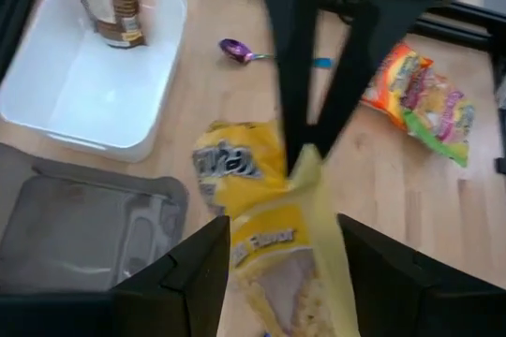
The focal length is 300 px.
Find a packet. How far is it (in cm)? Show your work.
Pixel: (438, 108)
Edges: (407, 92), (468, 133)
Size in pixels = √((468 − 407)² + (133 − 92)²) = 73 px
Physical size ≈ 10.3 cm
Depth = focal length × physical size ÷ size in pixels = 300 × 10.3 ÷ 73 = 42.3 cm
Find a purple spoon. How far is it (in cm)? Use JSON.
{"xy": [235, 50], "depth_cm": 41.4}
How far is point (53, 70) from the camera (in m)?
0.346
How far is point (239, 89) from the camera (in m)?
0.421
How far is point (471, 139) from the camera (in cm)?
48.2
